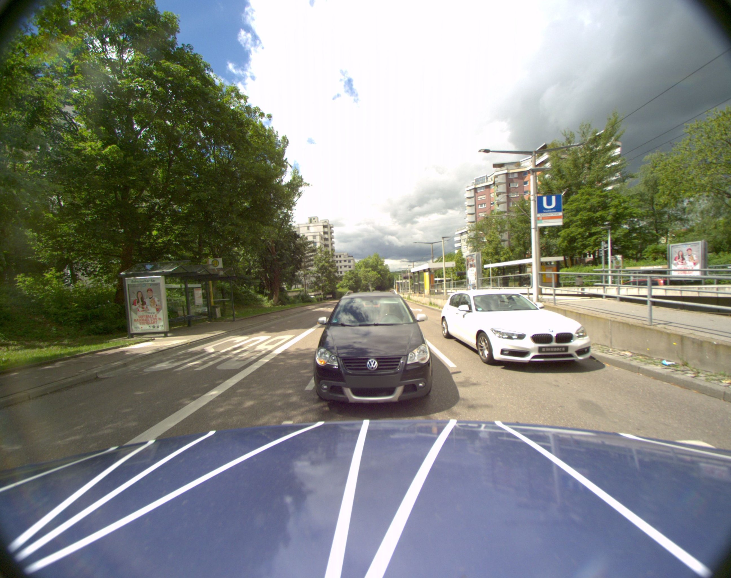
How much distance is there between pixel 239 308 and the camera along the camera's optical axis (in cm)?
2272

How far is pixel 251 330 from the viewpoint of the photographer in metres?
11.5

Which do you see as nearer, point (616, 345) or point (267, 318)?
point (616, 345)

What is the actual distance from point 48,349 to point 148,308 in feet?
11.6

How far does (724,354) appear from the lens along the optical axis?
358 cm

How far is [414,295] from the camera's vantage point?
32.2 metres

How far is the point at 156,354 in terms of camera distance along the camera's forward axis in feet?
23.1

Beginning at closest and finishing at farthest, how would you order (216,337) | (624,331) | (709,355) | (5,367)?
(709,355)
(624,331)
(5,367)
(216,337)

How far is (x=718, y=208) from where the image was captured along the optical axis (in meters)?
26.8

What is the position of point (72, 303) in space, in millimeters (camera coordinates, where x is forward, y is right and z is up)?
(11086, -12725, -511)

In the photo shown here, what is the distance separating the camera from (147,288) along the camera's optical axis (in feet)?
29.7

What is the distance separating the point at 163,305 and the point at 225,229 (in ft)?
15.2

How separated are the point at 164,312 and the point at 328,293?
130 ft

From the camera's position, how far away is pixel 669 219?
3950 cm

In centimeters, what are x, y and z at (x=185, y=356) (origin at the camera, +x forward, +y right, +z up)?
(731, -518, -184)

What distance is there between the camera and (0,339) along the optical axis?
8.56m

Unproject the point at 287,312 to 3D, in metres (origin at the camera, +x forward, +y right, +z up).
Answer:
(19.65, -6.09, -1.61)

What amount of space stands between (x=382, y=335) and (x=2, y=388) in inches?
282

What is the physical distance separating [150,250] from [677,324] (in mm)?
21779

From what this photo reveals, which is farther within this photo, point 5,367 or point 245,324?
point 245,324

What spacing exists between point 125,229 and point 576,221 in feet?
161

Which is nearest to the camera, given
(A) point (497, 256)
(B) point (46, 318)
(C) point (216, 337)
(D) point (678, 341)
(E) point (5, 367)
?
(D) point (678, 341)
